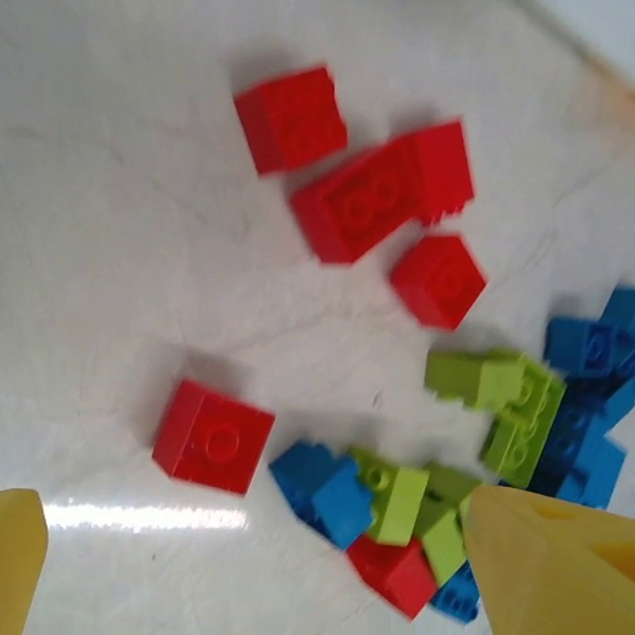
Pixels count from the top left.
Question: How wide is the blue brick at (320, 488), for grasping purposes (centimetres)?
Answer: 4.3 cm

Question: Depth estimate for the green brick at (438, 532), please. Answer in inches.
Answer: 9.0 in

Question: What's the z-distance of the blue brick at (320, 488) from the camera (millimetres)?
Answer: 195 mm

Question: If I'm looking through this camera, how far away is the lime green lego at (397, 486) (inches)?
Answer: 8.4 in

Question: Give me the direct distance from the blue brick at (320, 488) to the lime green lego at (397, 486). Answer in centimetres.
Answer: 3.8 cm

